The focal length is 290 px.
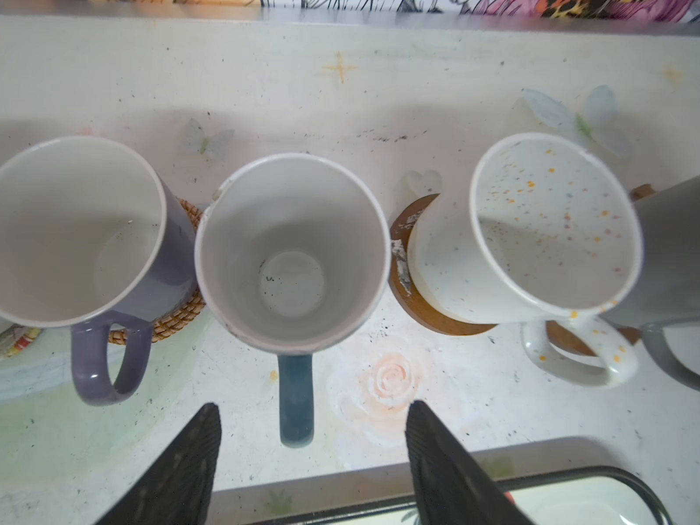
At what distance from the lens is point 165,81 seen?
0.24 metres

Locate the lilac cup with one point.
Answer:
[64, 228]

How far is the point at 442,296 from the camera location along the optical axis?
194 mm

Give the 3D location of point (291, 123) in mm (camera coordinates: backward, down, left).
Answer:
(-260, -118, 55)

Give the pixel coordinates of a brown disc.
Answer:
(419,300)

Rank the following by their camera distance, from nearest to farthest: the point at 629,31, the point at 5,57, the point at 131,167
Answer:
1. the point at 131,167
2. the point at 5,57
3. the point at 629,31

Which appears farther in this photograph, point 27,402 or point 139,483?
point 27,402

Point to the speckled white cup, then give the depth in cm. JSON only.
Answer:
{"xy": [551, 228], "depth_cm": 20.5}

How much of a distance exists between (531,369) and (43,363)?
357 millimetres

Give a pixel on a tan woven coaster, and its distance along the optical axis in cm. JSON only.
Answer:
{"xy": [178, 318], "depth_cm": 19.9}

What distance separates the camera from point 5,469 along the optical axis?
0.16 metres

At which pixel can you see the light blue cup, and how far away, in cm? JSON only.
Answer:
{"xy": [292, 254], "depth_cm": 22.6}

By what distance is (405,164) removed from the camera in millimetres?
274

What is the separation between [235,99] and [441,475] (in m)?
0.29

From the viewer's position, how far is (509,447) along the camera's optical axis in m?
0.23

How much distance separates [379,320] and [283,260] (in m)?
0.09

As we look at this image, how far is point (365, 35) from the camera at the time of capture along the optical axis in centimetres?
30.1

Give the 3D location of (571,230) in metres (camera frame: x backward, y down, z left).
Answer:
(-0.193, -0.018, -0.130)

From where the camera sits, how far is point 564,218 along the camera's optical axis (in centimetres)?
19.6

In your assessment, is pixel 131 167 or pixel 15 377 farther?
pixel 15 377

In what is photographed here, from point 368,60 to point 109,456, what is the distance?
37.2cm

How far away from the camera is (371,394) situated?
222 millimetres
